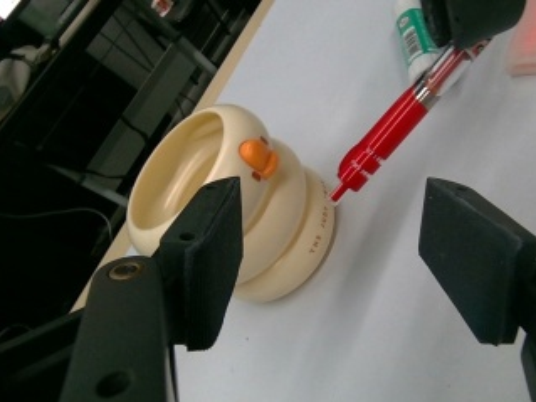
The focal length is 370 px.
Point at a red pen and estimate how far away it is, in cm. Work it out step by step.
Location: (372, 150)
Edge pixels: (392, 104), (415, 125)
Span in the image = sqrt((415 - 392)^2 + (125 - 104)^2) = 31 px
Real span ≈ 1.2 cm
Depth = focal length * real span / span in the image = 370 * 1.2 / 31 = 14.3 cm
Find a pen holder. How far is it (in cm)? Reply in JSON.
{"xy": [278, 182], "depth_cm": 20.1}
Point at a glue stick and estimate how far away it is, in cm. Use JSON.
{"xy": [419, 47], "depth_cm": 24.6}
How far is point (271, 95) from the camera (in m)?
0.379
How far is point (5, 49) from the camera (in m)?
1.215
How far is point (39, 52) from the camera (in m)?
0.960
